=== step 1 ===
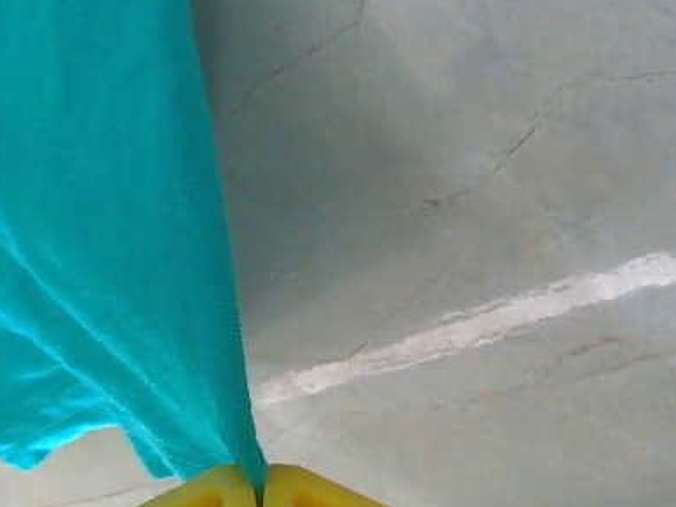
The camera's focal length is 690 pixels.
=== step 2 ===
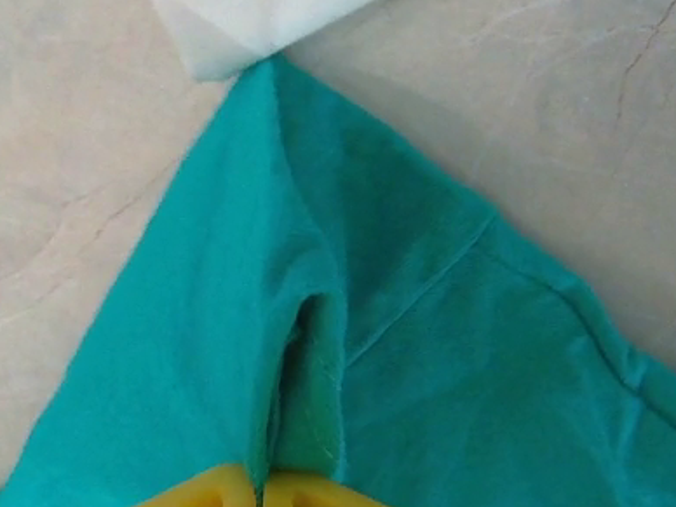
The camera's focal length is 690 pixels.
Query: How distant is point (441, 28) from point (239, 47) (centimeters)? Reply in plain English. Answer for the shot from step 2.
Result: Best guess: 3.4 cm.
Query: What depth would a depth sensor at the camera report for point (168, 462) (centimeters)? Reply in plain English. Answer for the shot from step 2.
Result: Roughly 15.1 cm.
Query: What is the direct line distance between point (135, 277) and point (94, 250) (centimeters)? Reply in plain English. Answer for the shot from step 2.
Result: Roughly 1.6 cm in a straight line.
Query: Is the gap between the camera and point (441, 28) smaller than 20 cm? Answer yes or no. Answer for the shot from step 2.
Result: yes
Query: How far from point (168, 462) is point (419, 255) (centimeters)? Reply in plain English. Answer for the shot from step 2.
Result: It's about 7.6 cm.
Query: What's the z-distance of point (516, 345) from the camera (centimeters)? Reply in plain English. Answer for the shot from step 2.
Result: Maybe 12.2 cm.
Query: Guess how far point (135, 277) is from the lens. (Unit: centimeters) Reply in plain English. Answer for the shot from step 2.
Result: Estimated at 14.9 cm.
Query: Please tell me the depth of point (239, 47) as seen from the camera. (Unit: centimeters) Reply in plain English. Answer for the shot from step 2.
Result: Approximately 11.4 cm.
